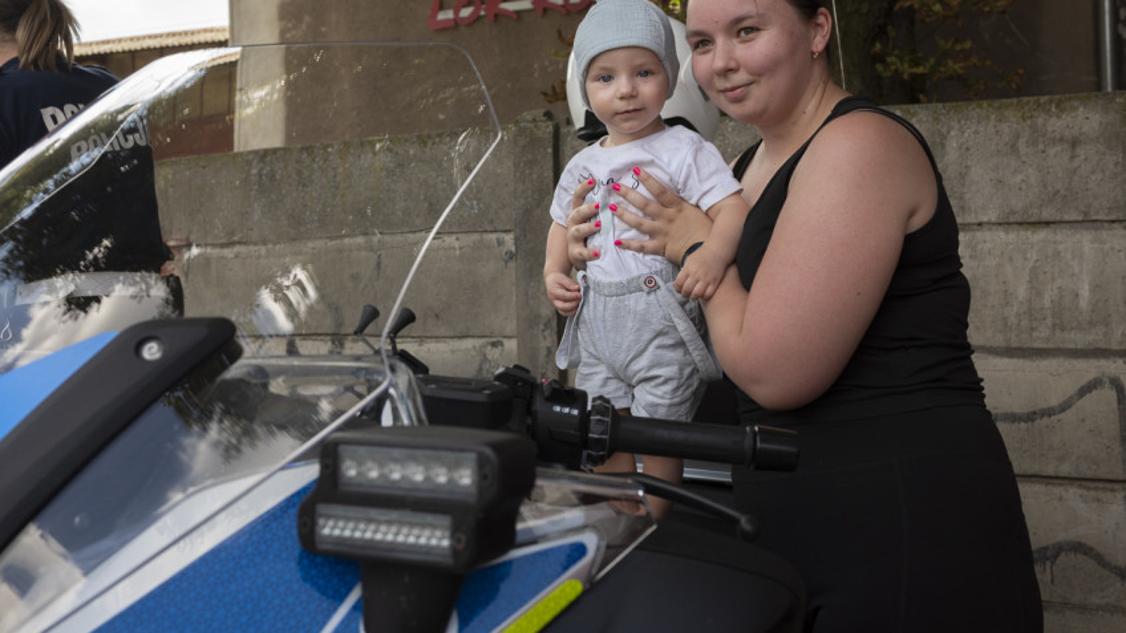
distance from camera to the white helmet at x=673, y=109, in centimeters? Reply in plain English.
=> The distance between the lens and the white helmet at x=673, y=109 is 300.6 centimeters.
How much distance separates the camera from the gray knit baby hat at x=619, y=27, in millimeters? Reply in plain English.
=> The gray knit baby hat at x=619, y=27 sits 2507 millimeters from the camera.
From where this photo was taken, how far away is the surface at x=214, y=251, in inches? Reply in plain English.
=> The distance from the camera to the surface at x=214, y=251 is 71.5 inches.
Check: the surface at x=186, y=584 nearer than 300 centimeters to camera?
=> Yes
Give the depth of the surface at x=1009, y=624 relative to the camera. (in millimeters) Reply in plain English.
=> The surface at x=1009, y=624 appears at a camera distance of 1932 millimeters.
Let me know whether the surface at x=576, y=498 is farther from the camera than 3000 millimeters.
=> No
